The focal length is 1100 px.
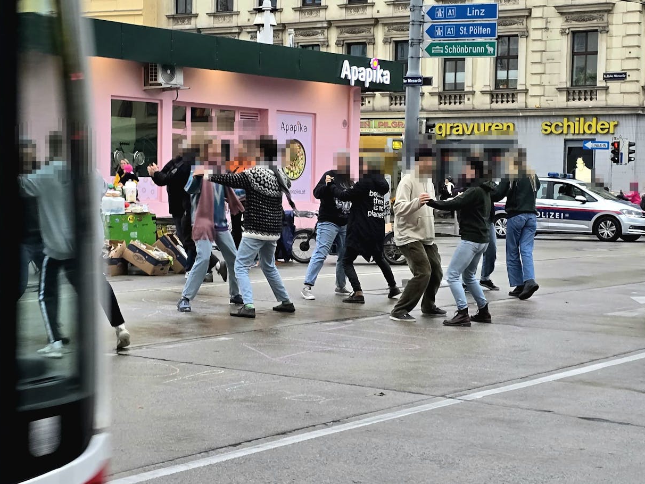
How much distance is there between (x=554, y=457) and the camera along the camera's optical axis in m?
5.78

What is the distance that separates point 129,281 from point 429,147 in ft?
17.2

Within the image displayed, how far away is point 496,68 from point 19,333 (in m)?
42.2

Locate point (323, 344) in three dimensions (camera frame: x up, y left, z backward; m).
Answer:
(-0.90, -0.01, -9.58)

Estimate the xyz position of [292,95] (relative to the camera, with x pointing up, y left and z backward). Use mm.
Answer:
(3171, 651, -23801)

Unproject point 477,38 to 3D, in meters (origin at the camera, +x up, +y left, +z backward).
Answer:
(2.86, -2.18, -15.43)

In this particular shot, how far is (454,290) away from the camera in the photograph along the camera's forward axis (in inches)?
429

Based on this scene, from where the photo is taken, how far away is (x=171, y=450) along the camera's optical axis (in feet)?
19.2

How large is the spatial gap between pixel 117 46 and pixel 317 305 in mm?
9141

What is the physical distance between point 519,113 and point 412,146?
107ft

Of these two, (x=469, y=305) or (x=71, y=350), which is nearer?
(x=71, y=350)

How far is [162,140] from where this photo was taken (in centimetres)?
2126

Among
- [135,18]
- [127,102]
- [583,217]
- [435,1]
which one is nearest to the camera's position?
[127,102]

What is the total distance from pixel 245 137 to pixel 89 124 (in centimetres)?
811

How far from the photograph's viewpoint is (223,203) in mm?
11384

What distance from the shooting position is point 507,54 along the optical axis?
142ft

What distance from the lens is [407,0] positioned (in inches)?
1754

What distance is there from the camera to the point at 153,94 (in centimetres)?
2081

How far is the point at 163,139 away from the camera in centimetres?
2126

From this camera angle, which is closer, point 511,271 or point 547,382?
point 547,382

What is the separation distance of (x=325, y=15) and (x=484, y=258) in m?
33.5

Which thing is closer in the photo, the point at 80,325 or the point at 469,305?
the point at 80,325

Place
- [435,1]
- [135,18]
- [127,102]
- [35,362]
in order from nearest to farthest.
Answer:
[35,362]
[127,102]
[135,18]
[435,1]
